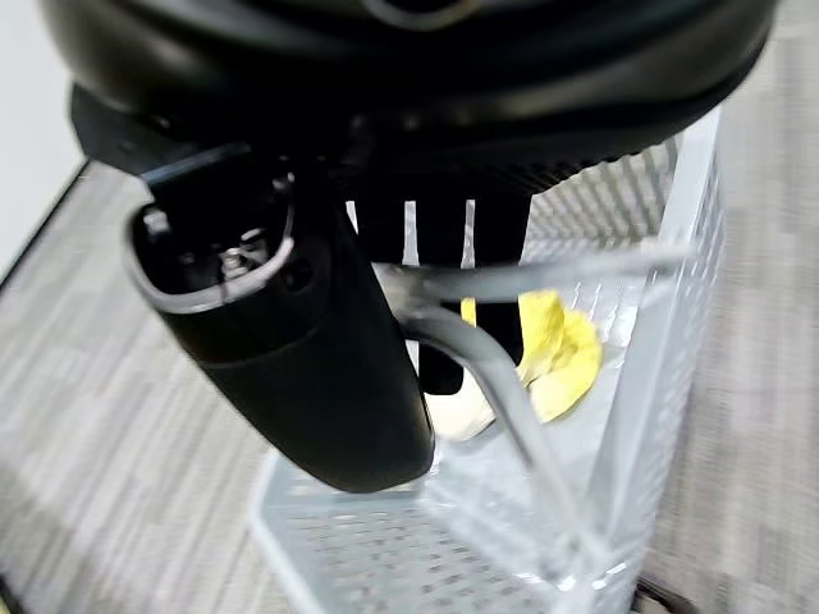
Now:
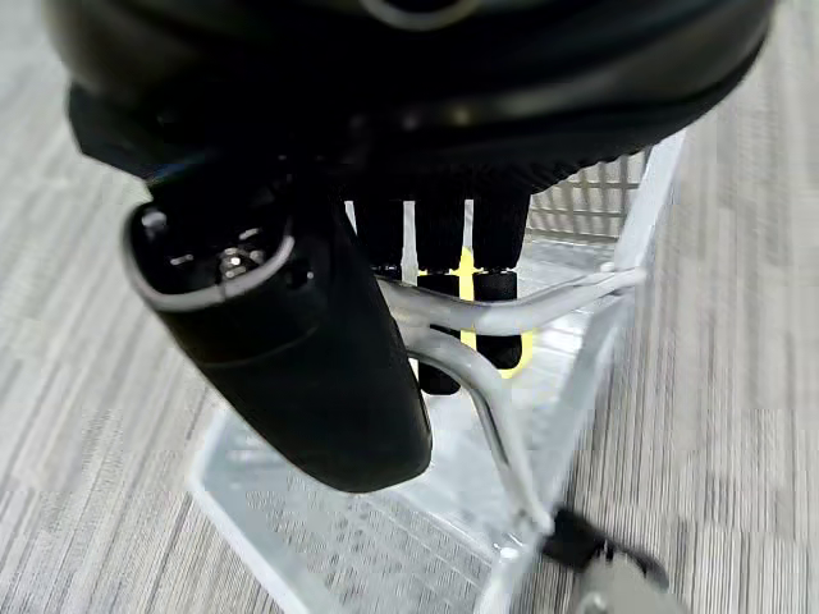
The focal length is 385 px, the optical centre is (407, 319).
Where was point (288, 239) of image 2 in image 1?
on the gripper
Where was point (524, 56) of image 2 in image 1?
on the gripper
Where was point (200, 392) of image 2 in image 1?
hidden
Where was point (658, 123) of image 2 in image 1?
on the gripper
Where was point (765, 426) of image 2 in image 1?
out of view
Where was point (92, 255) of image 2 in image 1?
hidden
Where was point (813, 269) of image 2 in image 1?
out of view
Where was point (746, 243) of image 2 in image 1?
[812, 271]
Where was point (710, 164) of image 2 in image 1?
[770, 188]
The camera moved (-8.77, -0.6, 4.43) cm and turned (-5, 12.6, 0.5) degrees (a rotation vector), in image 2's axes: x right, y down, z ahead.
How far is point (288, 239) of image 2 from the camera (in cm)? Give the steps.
In image 1: it moves with the camera, so can't triangulate
Estimated depth ≈ 5.4 cm
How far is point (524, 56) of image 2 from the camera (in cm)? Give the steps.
In image 1: it moves with the camera, so can't triangulate
Estimated depth ≈ 4.4 cm
